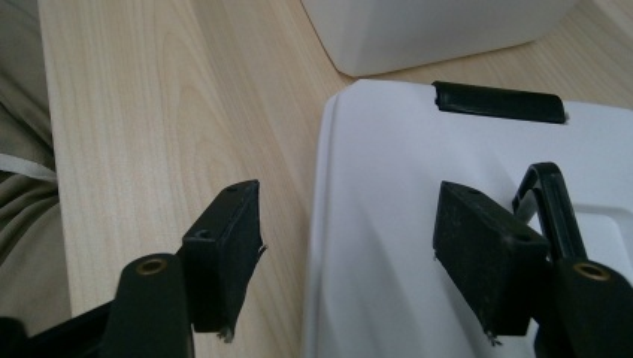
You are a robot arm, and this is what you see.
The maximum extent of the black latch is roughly 6.7 centimetres.
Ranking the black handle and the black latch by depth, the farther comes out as the black latch.
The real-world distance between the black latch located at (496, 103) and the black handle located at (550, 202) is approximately 9.5 centimetres.
